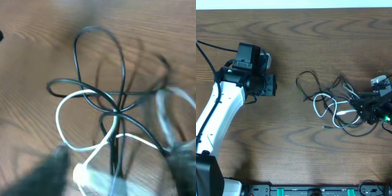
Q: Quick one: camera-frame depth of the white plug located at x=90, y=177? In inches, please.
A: I'd say 9.2 inches.
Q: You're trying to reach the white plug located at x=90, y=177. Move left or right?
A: Pretty sure it's left.
